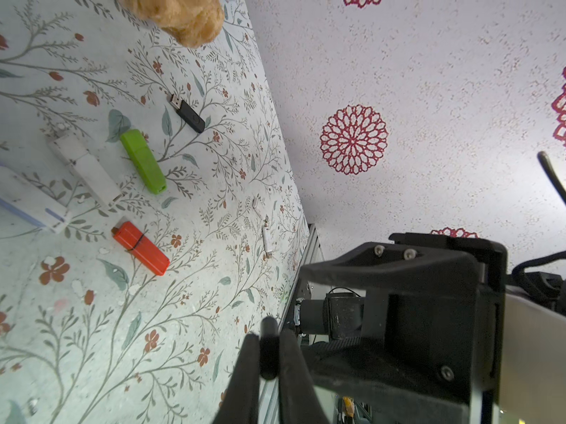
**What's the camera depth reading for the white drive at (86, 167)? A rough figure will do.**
169 millimeters

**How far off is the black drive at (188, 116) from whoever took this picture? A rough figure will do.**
275 millimeters

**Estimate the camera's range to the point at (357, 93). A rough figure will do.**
611 millimeters

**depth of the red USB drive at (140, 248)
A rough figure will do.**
196 millimeters

